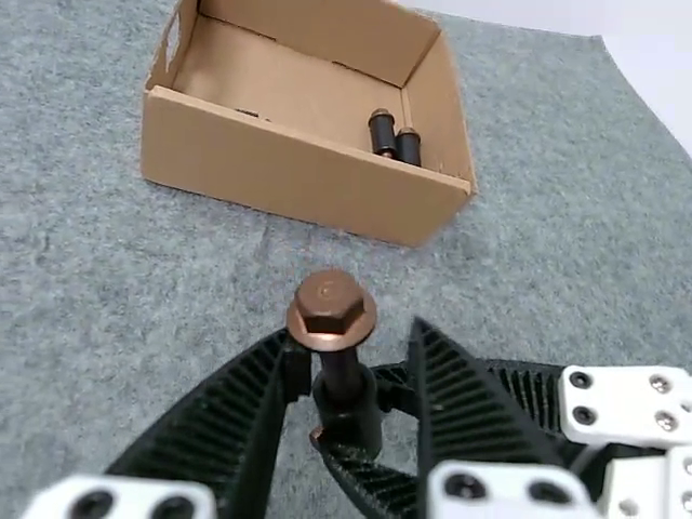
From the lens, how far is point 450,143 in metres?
0.332

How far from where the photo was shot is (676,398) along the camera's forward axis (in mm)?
124

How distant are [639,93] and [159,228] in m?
0.633

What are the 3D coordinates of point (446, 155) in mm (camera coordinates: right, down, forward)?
(76, -67, 332)

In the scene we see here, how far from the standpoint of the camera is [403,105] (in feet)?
1.356

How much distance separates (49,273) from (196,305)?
0.074 metres

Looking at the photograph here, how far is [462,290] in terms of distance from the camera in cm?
32.8

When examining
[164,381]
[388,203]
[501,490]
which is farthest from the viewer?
[388,203]

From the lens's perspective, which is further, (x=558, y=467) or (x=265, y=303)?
(x=265, y=303)

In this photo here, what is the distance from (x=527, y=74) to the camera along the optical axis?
540mm

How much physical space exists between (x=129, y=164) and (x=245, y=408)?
23.9 cm

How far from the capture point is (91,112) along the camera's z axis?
307 millimetres

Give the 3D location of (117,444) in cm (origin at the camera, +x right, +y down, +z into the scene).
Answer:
(-9.5, 8.3, 21.7)

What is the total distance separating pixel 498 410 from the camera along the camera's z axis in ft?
0.310

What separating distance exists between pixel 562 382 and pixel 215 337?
0.173 m

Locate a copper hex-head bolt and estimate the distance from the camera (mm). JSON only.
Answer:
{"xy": [332, 306], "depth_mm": 112}

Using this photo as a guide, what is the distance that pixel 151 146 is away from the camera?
25.9 cm

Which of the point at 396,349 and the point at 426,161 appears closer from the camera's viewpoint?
the point at 396,349
